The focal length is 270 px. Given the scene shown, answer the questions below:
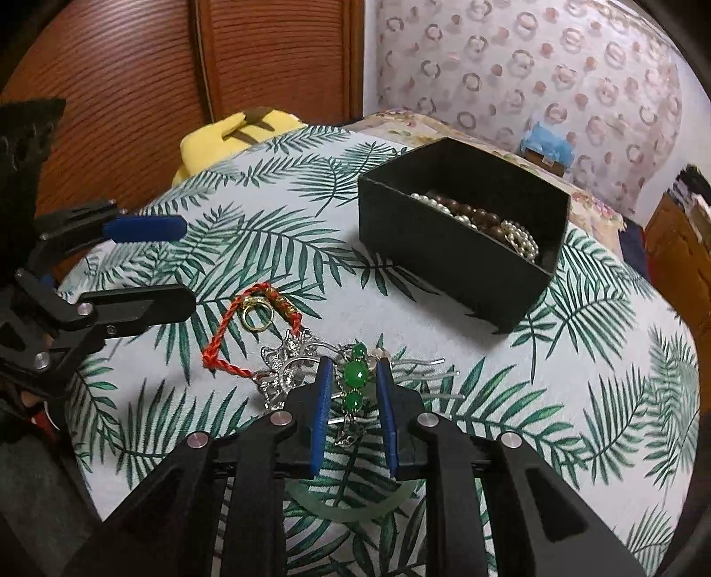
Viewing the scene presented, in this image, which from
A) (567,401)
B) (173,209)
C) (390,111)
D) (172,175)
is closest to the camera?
(567,401)

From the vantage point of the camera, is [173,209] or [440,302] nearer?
[440,302]

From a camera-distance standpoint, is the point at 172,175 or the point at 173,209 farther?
the point at 172,175

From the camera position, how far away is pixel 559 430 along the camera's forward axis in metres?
0.113

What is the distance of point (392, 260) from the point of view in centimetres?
19.2

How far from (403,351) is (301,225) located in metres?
0.134

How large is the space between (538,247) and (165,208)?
399mm

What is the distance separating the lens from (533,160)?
1.293 metres

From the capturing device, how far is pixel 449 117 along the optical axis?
1.638 m

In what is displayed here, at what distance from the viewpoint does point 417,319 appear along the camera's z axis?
0.535 ft

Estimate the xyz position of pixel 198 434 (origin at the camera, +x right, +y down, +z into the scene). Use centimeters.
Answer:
(-4.6, 4.0, 6.5)

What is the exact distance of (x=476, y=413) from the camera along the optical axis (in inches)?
4.97

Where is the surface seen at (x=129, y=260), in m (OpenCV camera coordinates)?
(-0.225, -0.039, 0.204)

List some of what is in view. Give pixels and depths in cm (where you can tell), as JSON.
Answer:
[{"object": "white pearl strand", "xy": [520, 237]}, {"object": "green-stone bracelet", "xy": [353, 372]}, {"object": "red braided cord bracelet", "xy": [221, 329]}, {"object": "black box", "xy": [453, 262], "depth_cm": 15.2}, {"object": "silver ornament", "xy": [285, 363], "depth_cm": 13.5}, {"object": "pale green bangle", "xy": [355, 513]}]

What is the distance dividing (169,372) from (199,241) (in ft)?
0.408

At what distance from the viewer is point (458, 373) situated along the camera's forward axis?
0.141 m

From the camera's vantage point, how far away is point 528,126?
1319 mm

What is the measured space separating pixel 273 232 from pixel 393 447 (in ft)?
0.626
